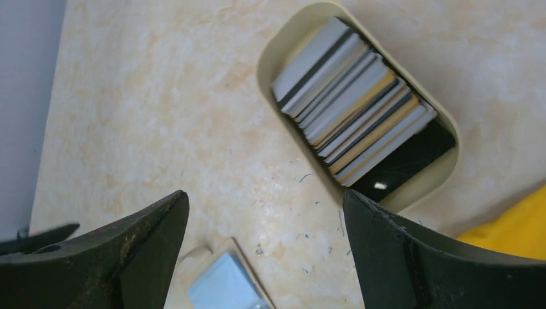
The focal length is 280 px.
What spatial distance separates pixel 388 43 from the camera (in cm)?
24.4

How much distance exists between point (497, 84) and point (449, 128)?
4.9 centimetres

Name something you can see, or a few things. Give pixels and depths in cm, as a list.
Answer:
- oval beige dish (270, 58): 27.2 cm
- credit cards (354, 116): 22.7 cm
- card holder (225, 280): 31.5 cm

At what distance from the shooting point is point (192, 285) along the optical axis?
0.36 metres

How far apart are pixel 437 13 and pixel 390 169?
13.3cm

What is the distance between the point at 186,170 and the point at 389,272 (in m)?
0.33

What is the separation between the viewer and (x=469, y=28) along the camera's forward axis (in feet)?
0.70

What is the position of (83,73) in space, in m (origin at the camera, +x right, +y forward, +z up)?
(-0.386, 0.559, 0.168)

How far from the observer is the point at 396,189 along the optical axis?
22.4cm

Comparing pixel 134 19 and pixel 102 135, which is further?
pixel 102 135

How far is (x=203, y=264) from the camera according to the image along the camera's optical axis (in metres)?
0.35

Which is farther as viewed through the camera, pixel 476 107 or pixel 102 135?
pixel 102 135

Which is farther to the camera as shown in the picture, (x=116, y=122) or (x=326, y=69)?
(x=116, y=122)

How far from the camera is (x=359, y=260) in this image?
0.12 metres

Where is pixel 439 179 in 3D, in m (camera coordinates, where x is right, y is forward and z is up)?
(0.123, 0.204, -0.017)

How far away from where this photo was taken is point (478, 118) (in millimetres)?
206

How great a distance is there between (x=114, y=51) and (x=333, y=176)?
474mm

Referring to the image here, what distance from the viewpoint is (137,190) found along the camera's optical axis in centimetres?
43.7
